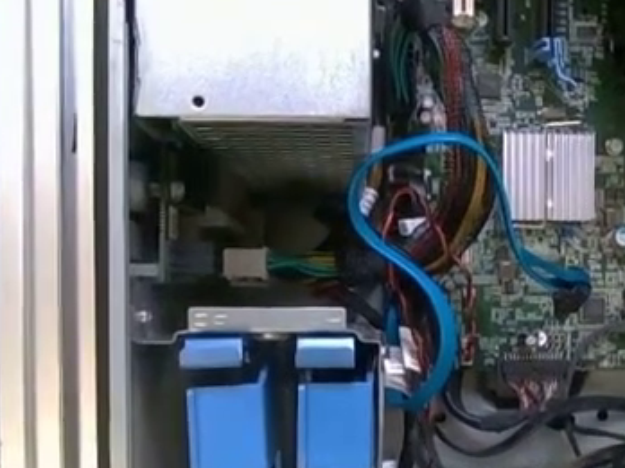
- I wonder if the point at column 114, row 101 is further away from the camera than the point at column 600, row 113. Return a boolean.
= False
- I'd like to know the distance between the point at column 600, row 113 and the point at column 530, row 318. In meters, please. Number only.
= 0.103
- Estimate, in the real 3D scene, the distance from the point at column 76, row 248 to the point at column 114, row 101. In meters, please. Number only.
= 0.185
